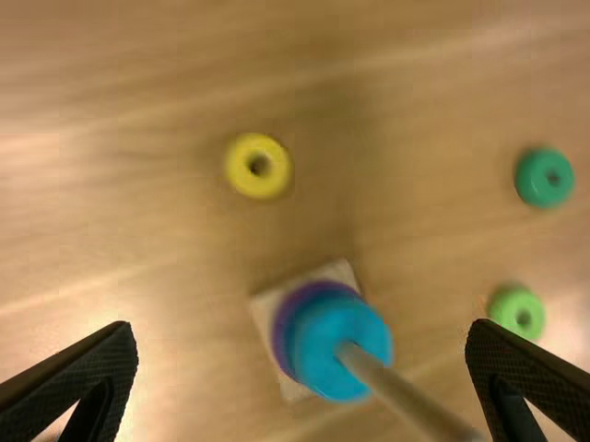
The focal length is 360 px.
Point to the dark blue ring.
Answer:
(295, 322)

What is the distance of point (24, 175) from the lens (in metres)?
0.25

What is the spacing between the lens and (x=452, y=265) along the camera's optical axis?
33.1 cm

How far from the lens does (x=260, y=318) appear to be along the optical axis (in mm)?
266

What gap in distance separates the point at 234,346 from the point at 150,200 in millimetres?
128

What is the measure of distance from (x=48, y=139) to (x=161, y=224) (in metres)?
0.10

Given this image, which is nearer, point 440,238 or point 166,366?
point 166,366

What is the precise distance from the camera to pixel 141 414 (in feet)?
0.85

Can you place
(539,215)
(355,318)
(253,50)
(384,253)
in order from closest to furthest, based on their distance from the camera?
1. (355,318)
2. (253,50)
3. (384,253)
4. (539,215)

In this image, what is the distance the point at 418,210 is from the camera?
324 mm

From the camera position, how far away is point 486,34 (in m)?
0.35

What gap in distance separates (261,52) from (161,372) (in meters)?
0.26

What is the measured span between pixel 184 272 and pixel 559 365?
0.25 meters

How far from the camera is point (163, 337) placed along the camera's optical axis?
266 millimetres

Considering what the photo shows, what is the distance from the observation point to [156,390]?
263mm

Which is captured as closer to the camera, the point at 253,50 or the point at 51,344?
the point at 51,344

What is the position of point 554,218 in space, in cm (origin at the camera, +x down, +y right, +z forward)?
(0.0, 26.2, 36.5)

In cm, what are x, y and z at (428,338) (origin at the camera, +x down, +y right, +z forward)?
(10.7, 11.7, 32.2)
